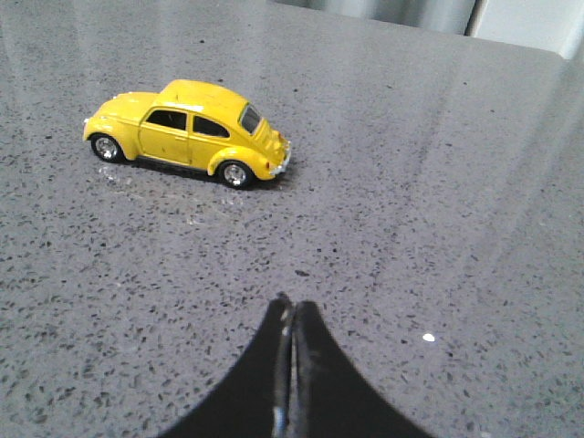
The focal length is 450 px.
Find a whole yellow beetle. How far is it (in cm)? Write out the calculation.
Pixel: (187, 132)
Opposite edges: (97, 109), (291, 149)
Size in the image = sqrt((291 - 97)**2 + (149 - 109)**2) = 198 px
Physical size ~ 10.5 cm
Depth = focal length * physical size / size in the image = 450 * 10.5 / 198 = 23.9 cm
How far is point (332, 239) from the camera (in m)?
0.216
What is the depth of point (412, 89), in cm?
40.0
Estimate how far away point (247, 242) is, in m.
0.206
